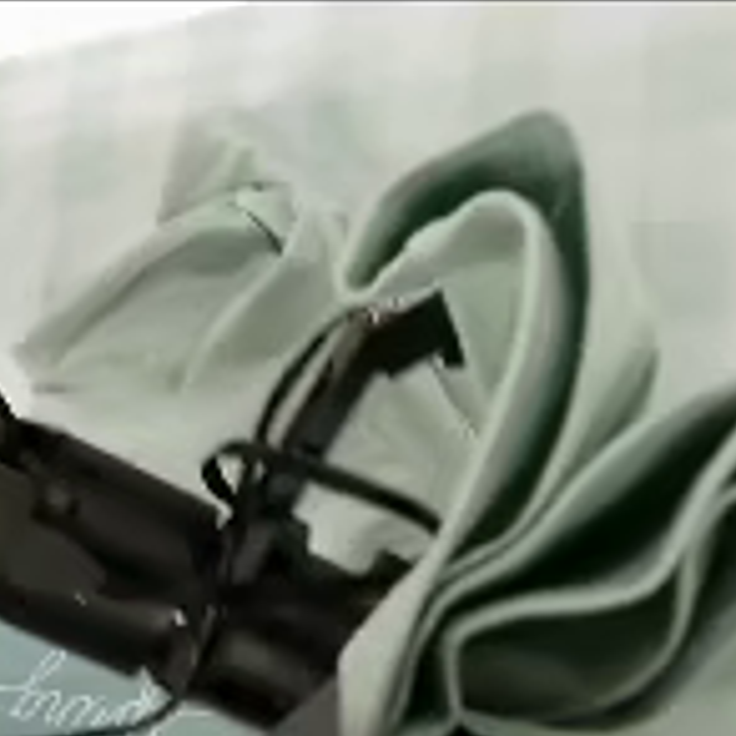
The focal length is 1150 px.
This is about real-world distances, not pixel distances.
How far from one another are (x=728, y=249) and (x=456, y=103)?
14.2cm

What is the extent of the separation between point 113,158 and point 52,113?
0.055 metres

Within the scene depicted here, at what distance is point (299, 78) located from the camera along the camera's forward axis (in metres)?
0.567

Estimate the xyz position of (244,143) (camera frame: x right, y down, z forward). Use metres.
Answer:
(-0.060, -0.108, 0.572)

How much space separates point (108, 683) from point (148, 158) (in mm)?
263

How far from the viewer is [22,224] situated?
0.630 metres

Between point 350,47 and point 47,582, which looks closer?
point 47,582

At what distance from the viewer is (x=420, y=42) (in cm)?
54.1

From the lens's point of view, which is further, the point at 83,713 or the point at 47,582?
the point at 83,713

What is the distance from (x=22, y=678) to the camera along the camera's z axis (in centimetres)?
55.8

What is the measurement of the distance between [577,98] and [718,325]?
11.7cm

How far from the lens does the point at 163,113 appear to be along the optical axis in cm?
60.2

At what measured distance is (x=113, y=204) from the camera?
1.978ft

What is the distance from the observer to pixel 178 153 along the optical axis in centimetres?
59.1

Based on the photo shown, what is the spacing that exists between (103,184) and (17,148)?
0.070 m

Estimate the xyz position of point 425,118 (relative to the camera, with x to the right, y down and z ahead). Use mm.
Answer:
(26, -111, 530)

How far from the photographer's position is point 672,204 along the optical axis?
468 mm

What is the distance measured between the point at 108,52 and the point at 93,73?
1.3 cm

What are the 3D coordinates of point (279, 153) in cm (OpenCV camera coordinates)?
(-4.2, -10.1, 56.1)

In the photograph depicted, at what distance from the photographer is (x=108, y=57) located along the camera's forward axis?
62.9 centimetres
